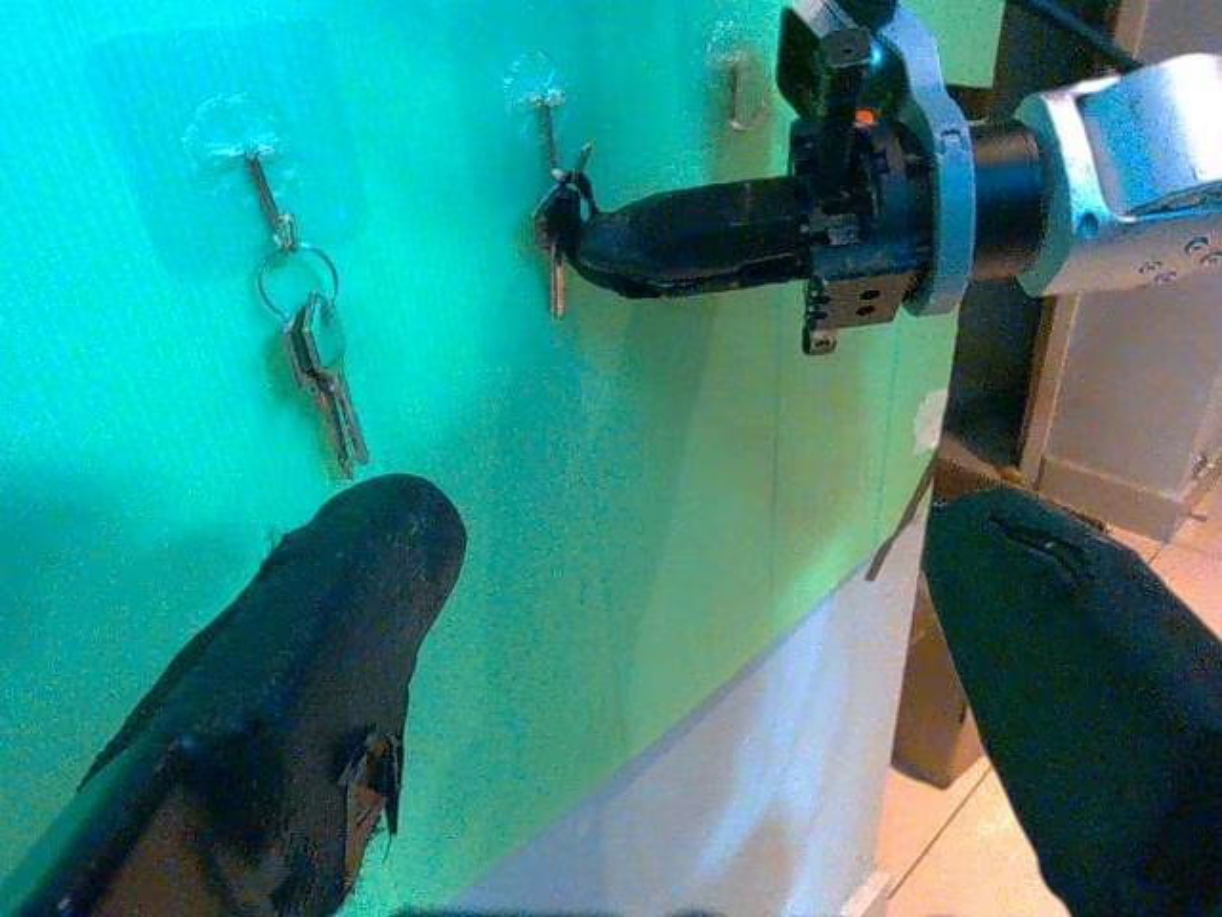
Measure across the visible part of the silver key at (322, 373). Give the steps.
Real size ≈ 4.7 cm
Edge pixels: (307, 300), (342, 470)
Apparent size = √((342 − 307)² + (470 − 300)²) = 174 px
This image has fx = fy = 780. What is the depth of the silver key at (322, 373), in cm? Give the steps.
Distance = focal length × real size / apparent size = 780 × 4.7 / 174 = 21.1 cm
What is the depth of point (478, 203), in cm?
22.8
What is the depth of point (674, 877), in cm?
46.6
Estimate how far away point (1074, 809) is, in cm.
7.1
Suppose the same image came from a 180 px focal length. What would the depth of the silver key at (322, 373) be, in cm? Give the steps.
Distance = focal length × real size / apparent size = 180 × 4.7 / 174 = 4.9 cm
